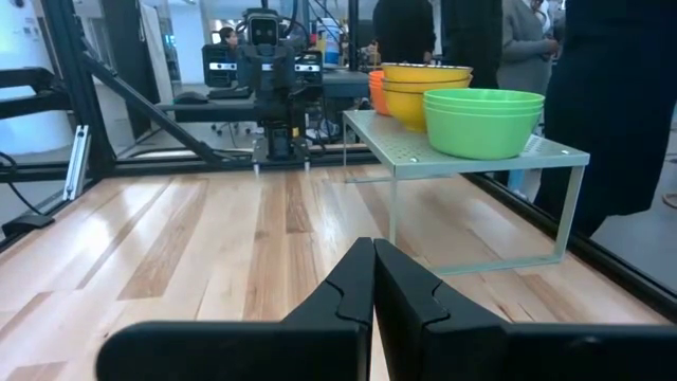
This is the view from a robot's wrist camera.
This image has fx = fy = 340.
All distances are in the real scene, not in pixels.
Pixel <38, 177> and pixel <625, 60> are 1338mm apart.
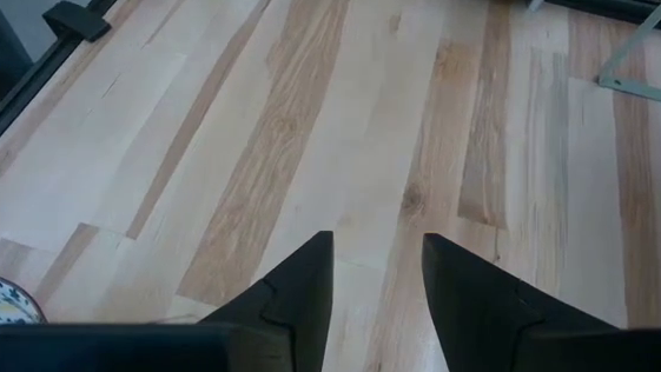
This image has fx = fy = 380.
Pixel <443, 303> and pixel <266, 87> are 289mm apart.
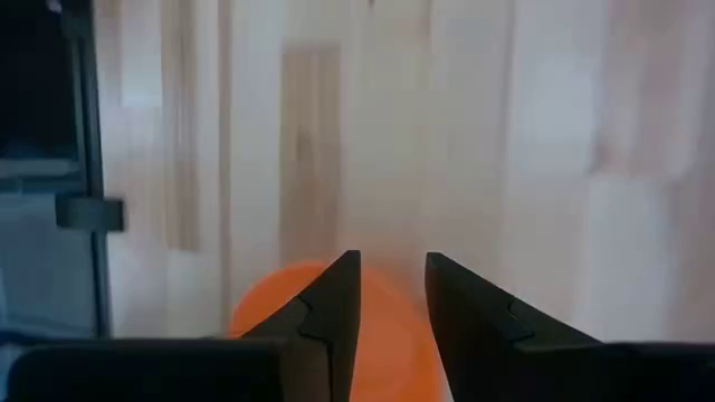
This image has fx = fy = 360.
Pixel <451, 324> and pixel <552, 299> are 148mm apart.
